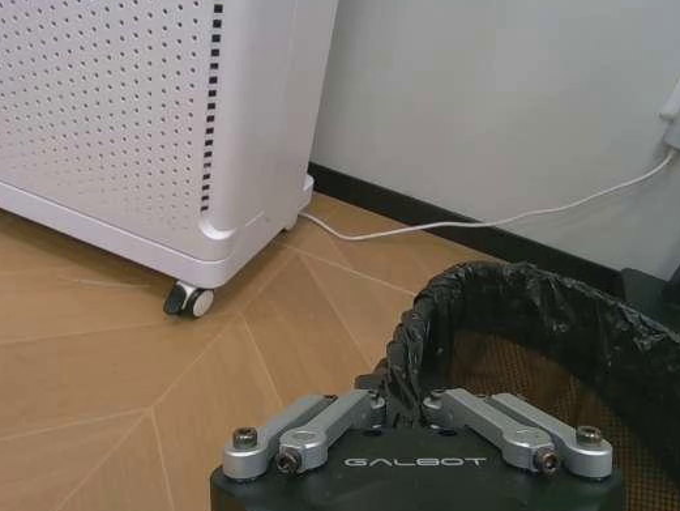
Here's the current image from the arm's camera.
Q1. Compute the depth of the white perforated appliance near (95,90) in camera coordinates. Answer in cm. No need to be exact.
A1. 59 cm.

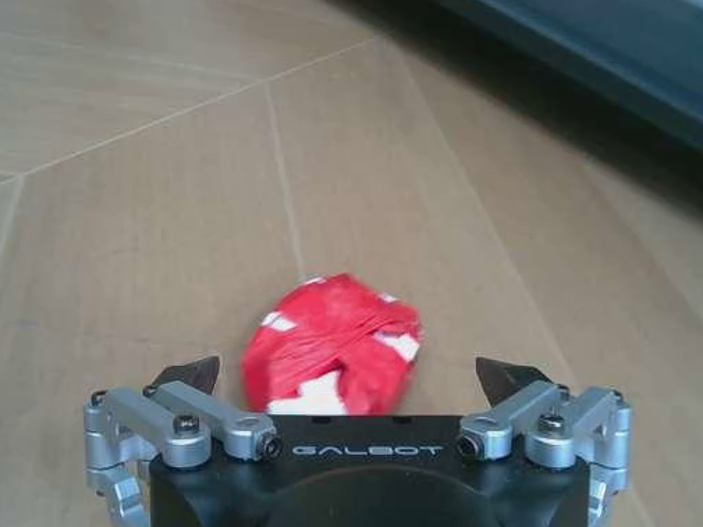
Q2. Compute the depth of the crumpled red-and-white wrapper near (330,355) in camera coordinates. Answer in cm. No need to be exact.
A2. 22 cm.

